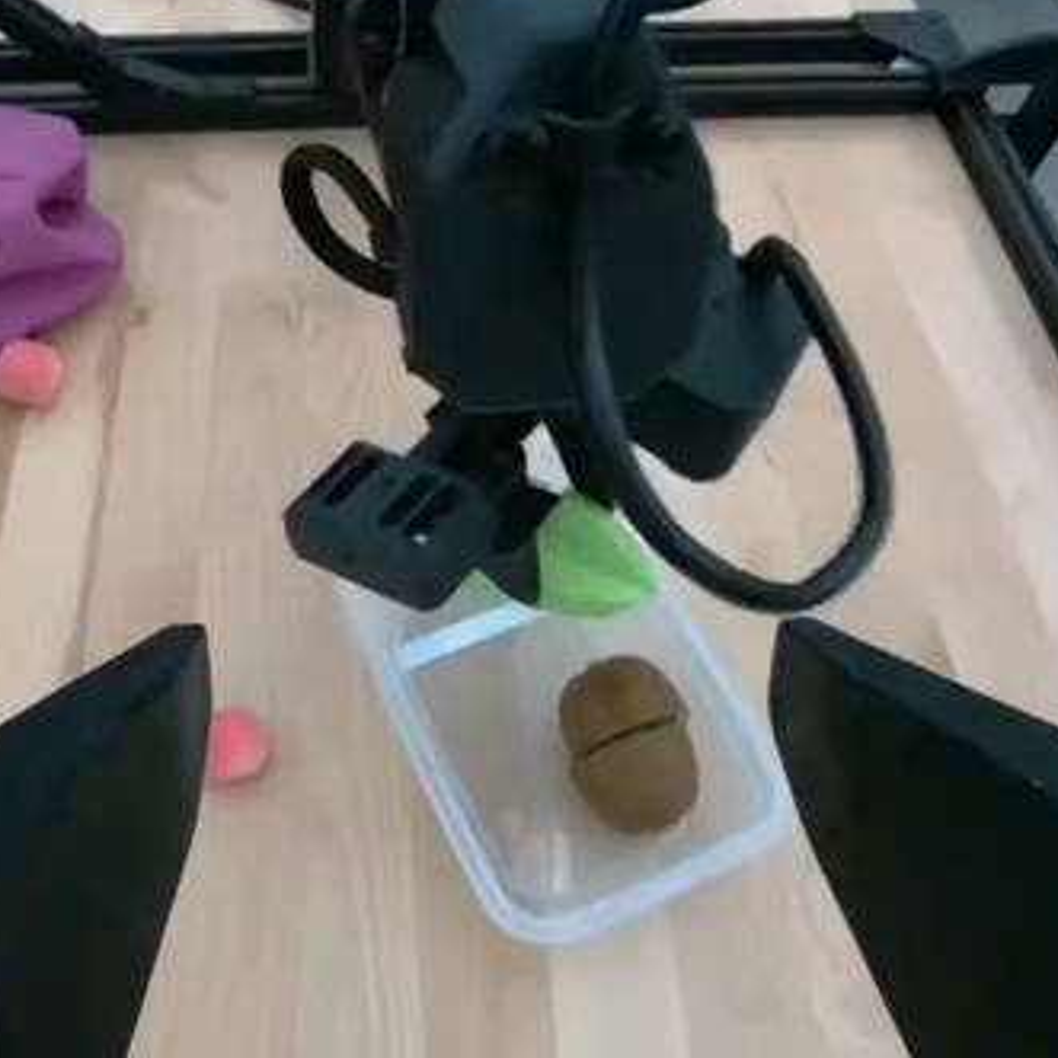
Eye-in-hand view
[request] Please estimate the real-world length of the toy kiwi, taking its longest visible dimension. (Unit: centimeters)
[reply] It's 6.5 cm long.
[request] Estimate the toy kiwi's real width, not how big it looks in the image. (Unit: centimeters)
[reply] Best guess: 4.3 cm.
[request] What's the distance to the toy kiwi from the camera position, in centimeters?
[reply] Roughly 38.5 cm from the viewpoint.
